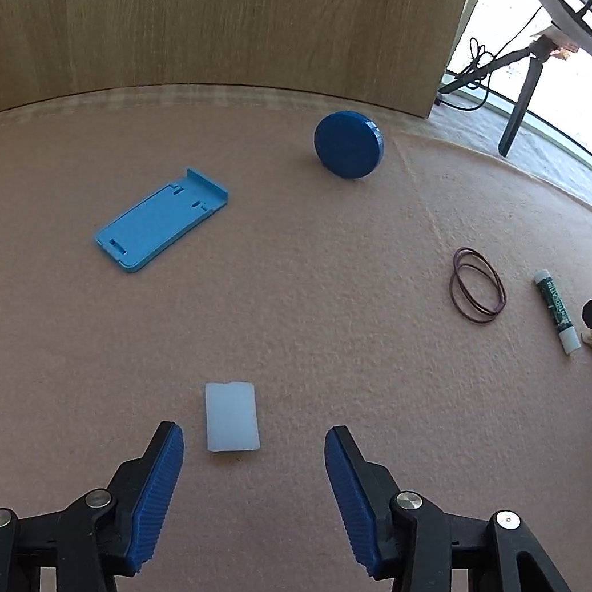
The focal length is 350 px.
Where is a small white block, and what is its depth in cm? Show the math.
Position in the image: (230, 418)
Endpoints: (230, 382), (233, 451)
Size in the image = √((233 - 230)² + (451 - 382)²) = 69 px
Real size ≈ 2.9 cm
Distance = focal length · real size / size in the image = 350 · 2.9 / 69 = 14.7 cm
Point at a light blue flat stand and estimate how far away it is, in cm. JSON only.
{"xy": [161, 222], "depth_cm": 18.8}
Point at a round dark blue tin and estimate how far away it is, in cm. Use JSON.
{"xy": [349, 145], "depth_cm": 20.6}
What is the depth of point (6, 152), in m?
0.216
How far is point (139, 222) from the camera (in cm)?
18.6
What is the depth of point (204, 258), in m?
0.187
